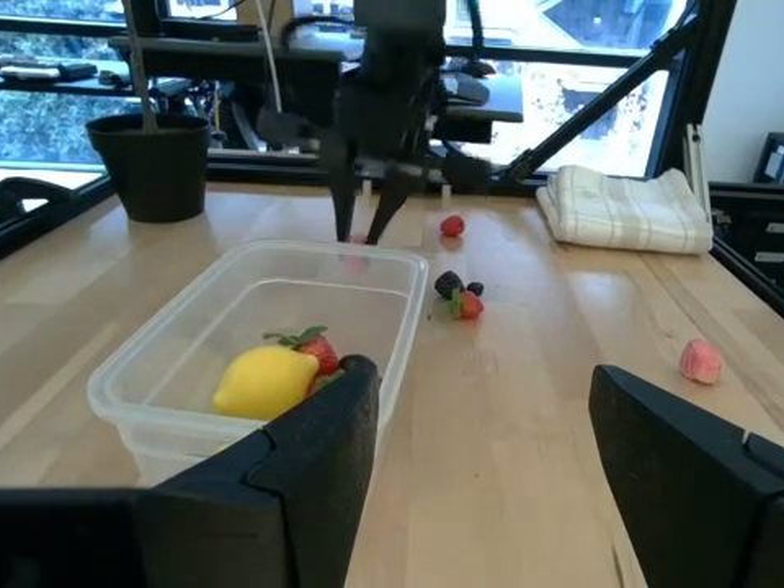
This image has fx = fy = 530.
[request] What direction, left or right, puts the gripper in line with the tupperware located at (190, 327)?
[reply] Left
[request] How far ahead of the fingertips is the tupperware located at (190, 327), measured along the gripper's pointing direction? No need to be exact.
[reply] 16 centimetres
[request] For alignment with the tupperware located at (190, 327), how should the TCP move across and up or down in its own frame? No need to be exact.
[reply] 14 centimetres to the left and 5 centimetres down
